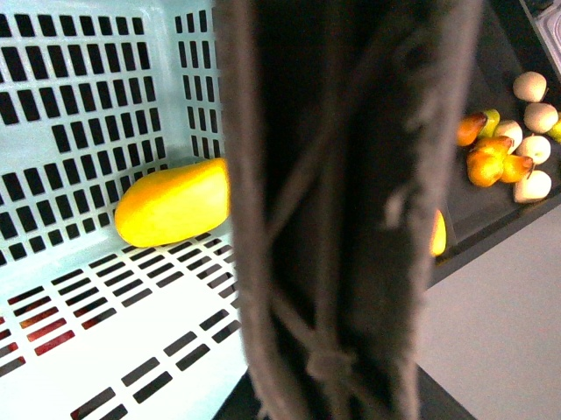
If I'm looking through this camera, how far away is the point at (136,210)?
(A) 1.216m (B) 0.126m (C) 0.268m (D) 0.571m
(C)
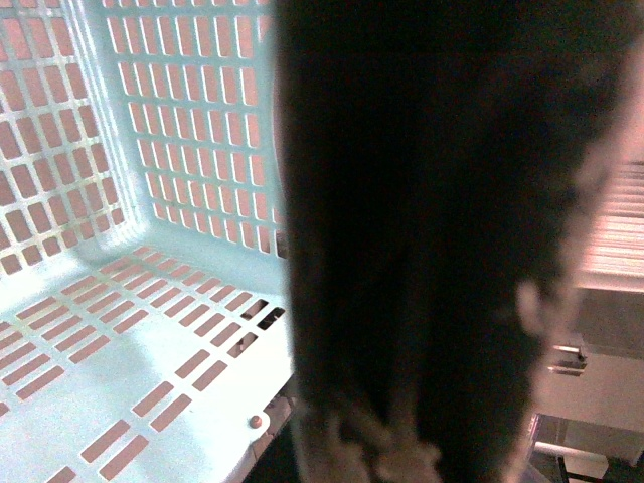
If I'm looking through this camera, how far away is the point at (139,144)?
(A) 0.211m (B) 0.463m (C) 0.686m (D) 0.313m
(D)
